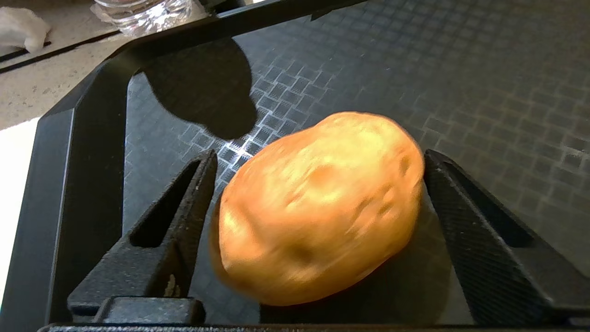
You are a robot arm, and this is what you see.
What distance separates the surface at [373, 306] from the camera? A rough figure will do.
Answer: 13 centimetres
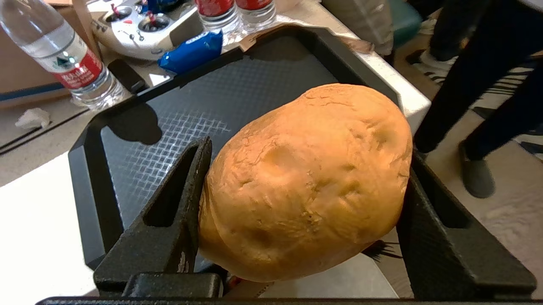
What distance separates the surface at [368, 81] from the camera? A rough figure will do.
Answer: 38 centimetres
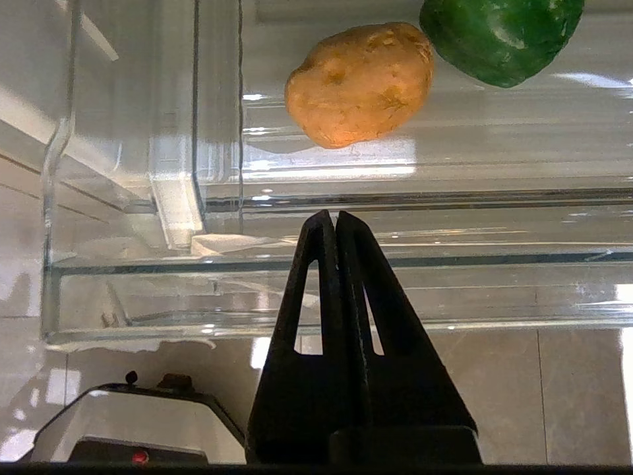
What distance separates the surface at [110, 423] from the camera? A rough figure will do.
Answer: 85 centimetres
